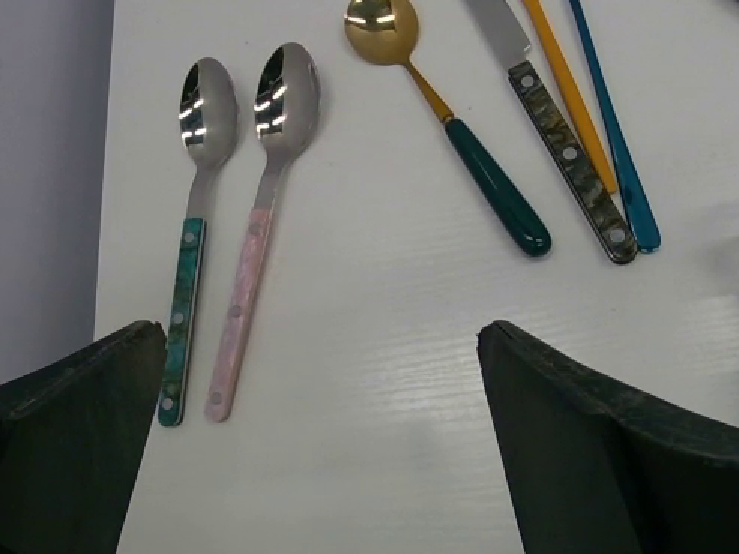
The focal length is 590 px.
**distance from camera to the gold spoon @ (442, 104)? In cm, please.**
31 centimetres.

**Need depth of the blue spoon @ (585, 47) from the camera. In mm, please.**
302 millimetres.

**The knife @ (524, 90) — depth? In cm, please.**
30 centimetres.

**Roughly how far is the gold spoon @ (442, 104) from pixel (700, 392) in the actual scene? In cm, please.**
18 centimetres.

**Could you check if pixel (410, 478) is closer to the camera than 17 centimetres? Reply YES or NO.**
NO.

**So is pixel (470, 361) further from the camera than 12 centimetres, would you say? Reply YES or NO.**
YES.

